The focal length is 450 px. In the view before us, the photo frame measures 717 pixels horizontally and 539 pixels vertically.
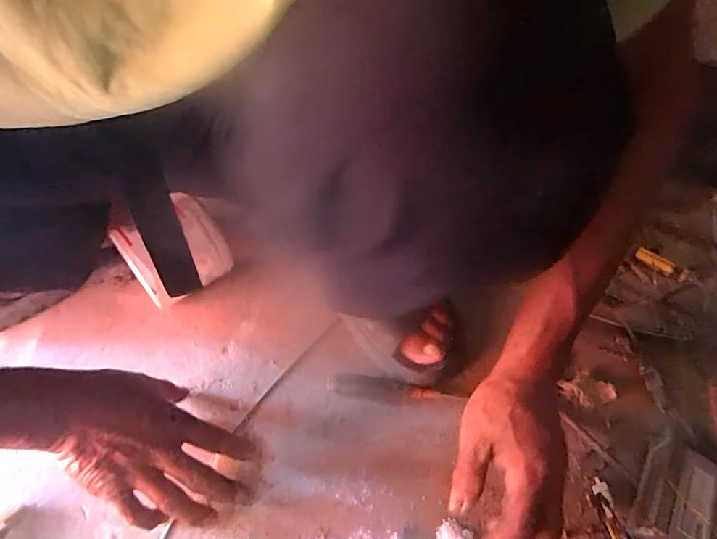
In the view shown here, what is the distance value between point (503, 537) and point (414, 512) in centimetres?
11.3

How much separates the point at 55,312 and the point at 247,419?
0.900ft

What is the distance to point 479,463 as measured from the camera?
0.331 meters

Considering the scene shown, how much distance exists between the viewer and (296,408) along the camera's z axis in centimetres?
46.8

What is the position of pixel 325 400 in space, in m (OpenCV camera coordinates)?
(-0.035, 0.142, 0.473)

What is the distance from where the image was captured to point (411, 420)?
44.9cm

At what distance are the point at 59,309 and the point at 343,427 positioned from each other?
0.365 meters

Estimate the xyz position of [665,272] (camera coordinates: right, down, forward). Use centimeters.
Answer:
(39.3, 0.6, 55.9)

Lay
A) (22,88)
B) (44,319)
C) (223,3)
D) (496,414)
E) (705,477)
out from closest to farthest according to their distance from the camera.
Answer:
(223,3), (22,88), (496,414), (705,477), (44,319)

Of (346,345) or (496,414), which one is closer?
(496,414)

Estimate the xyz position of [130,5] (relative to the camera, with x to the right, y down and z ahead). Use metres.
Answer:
(-0.082, -0.094, 0.178)

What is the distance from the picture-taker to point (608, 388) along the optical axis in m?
0.463

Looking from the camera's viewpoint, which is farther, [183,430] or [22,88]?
[183,430]

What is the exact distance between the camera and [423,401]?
0.457 meters

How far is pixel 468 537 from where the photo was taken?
1.249 ft

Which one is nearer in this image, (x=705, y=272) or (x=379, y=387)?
(x=379, y=387)

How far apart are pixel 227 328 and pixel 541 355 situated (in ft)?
1.133

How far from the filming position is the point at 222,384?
486 mm

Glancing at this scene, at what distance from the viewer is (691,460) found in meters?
0.383

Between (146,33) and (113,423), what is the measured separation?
29.6 cm

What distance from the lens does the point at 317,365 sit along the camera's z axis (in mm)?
497

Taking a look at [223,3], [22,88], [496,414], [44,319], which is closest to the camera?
[223,3]

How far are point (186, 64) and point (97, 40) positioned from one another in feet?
0.102
